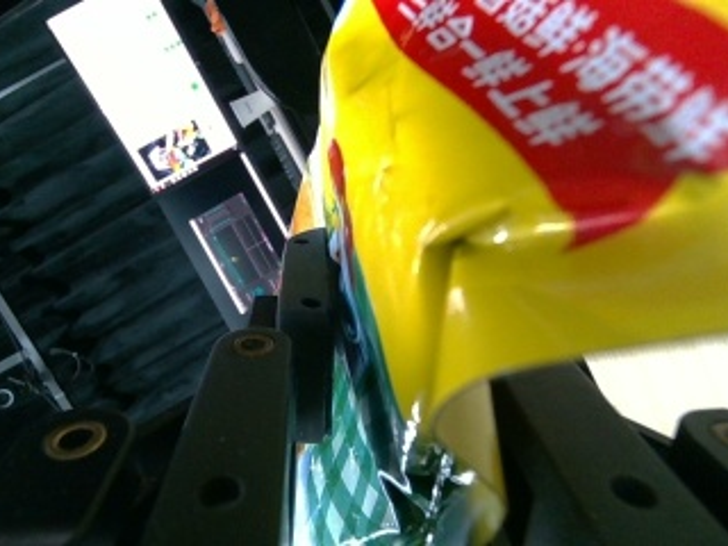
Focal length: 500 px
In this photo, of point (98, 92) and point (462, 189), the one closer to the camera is point (462, 189).
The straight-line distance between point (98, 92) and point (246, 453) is 196 cm.
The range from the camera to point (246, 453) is 6 cm.
